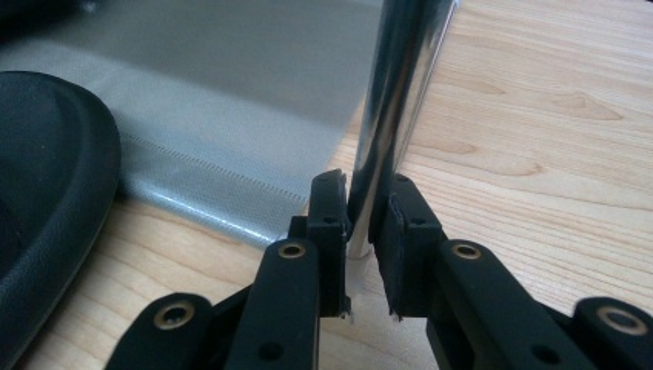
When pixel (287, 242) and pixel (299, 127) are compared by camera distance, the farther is pixel (299, 127).
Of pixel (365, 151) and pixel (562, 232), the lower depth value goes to pixel (365, 151).
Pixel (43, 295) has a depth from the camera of 104 millimetres.
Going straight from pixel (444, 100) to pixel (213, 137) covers 135 millimetres.
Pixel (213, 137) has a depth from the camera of 170 millimetres.
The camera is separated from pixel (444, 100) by 201 millimetres.
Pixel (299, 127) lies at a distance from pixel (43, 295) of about 123 millimetres.
